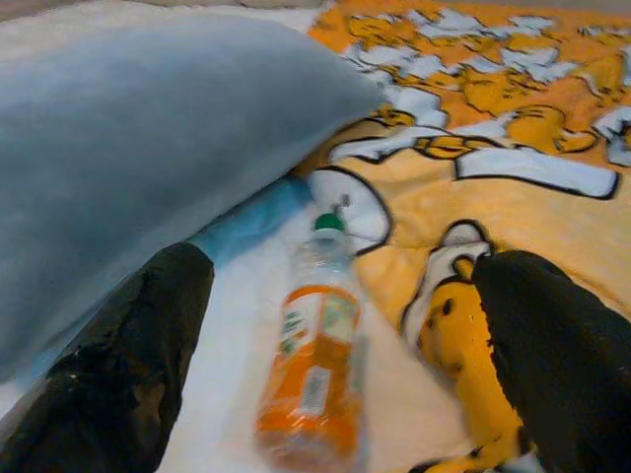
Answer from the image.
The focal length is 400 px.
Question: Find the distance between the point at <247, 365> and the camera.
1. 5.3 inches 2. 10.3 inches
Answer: 2. 10.3 inches

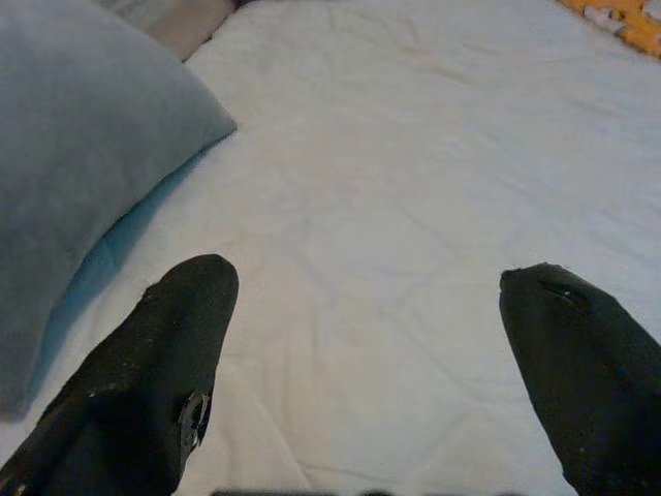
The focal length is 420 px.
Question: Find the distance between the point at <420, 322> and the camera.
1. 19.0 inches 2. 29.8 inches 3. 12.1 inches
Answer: 3. 12.1 inches

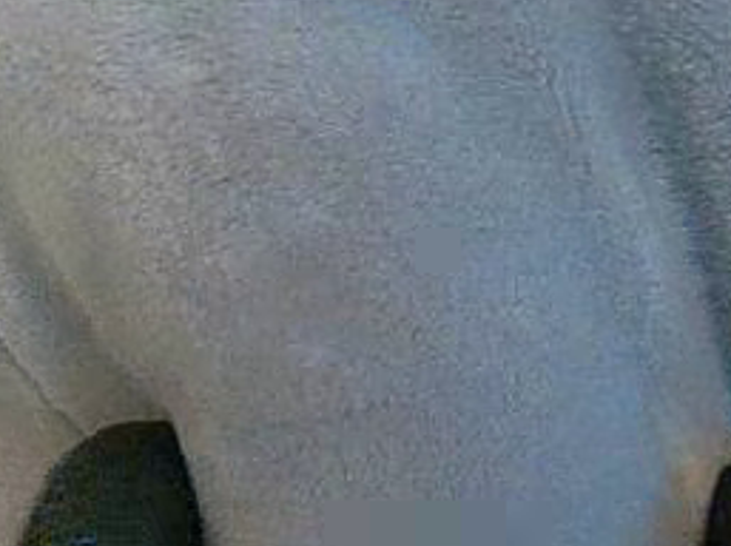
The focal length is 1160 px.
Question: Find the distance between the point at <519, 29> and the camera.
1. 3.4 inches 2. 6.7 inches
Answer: 1. 3.4 inches

